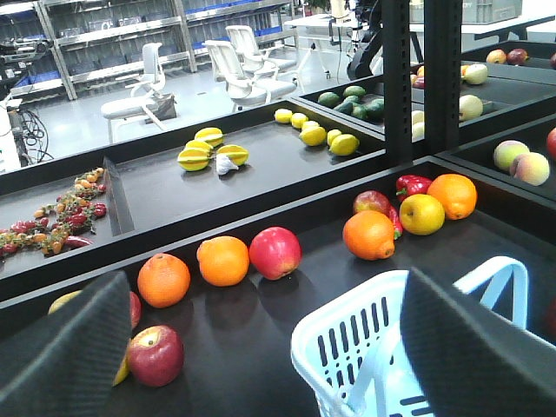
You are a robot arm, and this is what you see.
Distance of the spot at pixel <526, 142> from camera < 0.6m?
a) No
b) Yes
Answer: a) No
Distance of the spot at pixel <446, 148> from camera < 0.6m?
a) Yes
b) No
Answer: b) No
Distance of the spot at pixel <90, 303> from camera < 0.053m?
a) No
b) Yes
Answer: a) No
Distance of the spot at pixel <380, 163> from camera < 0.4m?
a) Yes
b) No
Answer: b) No
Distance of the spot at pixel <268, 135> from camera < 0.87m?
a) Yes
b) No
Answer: b) No
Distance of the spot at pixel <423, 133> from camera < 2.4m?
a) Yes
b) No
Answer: a) Yes
